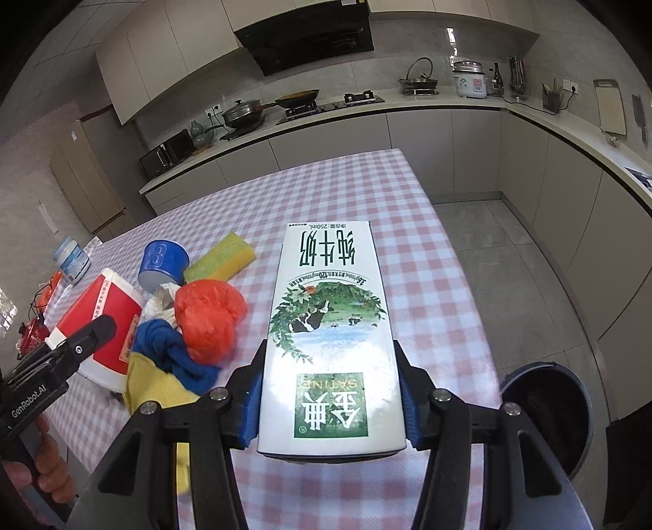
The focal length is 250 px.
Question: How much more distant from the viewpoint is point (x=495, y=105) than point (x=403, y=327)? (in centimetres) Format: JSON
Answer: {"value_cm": 84.3}

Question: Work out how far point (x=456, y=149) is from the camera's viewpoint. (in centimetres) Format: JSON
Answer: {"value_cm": 138.0}

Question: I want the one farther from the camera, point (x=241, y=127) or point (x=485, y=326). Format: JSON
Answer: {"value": "point (x=241, y=127)"}

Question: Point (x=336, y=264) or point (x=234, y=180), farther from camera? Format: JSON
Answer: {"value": "point (x=234, y=180)"}

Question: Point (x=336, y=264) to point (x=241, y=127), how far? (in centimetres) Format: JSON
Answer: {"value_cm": 202.6}

